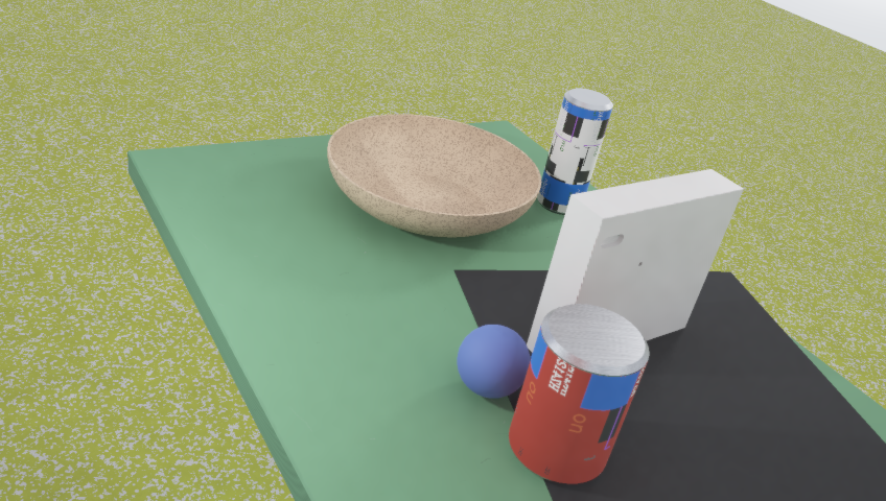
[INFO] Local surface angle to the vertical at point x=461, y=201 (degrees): 90
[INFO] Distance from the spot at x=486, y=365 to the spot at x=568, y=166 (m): 0.345
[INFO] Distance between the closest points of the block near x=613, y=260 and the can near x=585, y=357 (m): 0.050
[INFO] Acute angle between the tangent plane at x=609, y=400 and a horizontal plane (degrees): 90
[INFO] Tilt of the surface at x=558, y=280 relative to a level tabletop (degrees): 90
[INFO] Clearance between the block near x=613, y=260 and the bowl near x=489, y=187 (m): 0.120
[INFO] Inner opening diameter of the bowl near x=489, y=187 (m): 0.220
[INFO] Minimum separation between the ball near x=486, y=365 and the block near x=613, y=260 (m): 0.037
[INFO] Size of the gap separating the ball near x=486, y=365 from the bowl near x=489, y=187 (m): 0.146
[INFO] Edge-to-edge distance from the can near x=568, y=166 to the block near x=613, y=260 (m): 0.168
